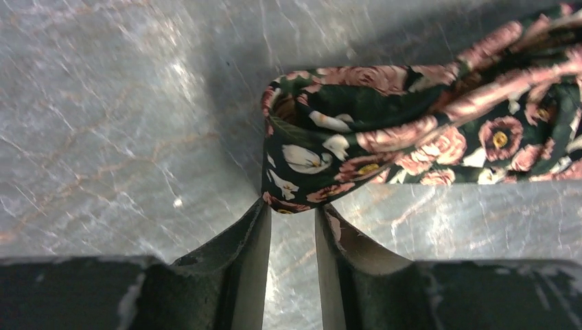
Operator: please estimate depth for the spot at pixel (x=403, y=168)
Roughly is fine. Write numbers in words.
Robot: One hundred forty-seven millimetres
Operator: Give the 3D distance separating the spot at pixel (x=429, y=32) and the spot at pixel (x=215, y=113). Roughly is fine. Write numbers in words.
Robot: Ninety-seven millimetres
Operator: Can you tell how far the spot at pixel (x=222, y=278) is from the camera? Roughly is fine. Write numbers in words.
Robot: Fifty-two millimetres
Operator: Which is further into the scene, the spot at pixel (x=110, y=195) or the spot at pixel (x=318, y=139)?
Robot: The spot at pixel (x=110, y=195)
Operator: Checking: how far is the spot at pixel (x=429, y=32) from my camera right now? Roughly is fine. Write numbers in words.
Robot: One hundred twenty-four millimetres
